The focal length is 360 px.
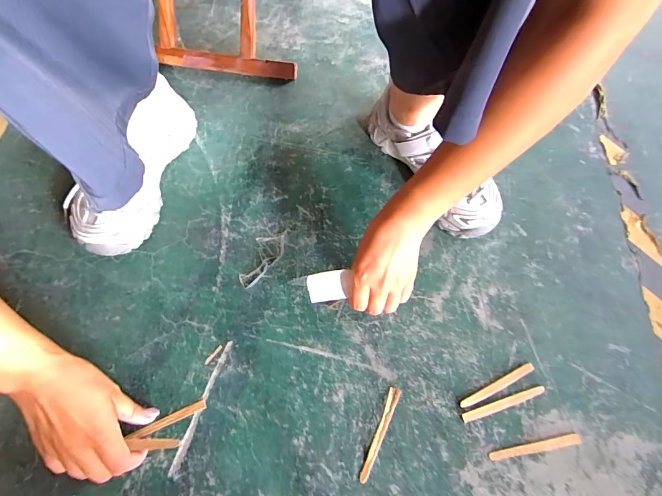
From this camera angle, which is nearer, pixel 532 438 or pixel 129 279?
pixel 532 438

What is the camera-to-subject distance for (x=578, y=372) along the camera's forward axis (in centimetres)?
45.8

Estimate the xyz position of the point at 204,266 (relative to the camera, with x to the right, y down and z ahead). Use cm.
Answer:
(-17.3, 2.5, 49.5)

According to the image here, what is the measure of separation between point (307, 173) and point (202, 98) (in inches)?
9.80

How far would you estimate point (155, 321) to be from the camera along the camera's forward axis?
1.512 feet

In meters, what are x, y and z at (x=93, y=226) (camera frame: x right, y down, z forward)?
(-0.299, -0.027, 0.454)

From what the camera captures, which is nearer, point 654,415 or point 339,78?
point 654,415

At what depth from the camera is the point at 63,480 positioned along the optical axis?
39.0 centimetres

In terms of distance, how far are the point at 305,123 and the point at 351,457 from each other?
49.5 centimetres

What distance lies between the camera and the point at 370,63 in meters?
0.681

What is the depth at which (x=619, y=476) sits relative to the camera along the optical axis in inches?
16.51

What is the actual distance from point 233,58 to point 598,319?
2.302 ft

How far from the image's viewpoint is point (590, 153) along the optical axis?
2.011 feet

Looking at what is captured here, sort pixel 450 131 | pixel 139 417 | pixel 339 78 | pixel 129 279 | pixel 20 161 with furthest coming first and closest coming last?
pixel 339 78 → pixel 20 161 → pixel 129 279 → pixel 139 417 → pixel 450 131

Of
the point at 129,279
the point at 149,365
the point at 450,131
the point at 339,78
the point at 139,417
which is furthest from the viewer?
the point at 339,78

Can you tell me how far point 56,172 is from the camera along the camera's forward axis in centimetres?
54.3

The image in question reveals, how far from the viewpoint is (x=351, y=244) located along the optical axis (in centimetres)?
52.0

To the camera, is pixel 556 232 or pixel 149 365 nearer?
pixel 149 365

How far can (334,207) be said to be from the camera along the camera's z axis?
54.4cm

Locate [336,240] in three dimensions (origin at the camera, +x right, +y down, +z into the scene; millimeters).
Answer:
(9, -11, 521)

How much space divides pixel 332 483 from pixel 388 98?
0.494 meters

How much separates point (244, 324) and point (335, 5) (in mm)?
686

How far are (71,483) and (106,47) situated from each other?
0.439 metres
